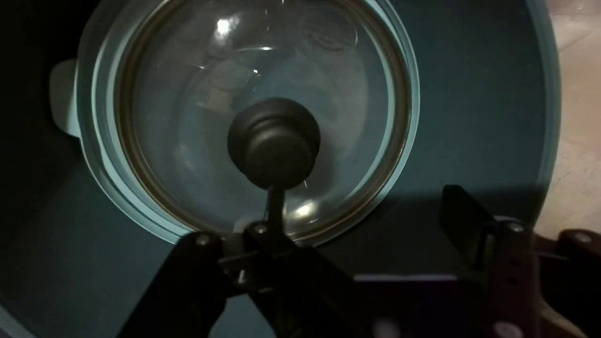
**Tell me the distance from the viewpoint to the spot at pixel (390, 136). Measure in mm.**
I'd estimate 248mm.

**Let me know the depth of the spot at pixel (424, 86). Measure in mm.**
The camera is 230mm from the spot at pixel (424, 86).

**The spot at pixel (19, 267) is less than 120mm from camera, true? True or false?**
false

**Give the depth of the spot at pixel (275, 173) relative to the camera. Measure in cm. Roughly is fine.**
Approximately 19cm.

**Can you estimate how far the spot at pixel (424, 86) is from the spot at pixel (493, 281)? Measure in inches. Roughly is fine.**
I'd say 7in.

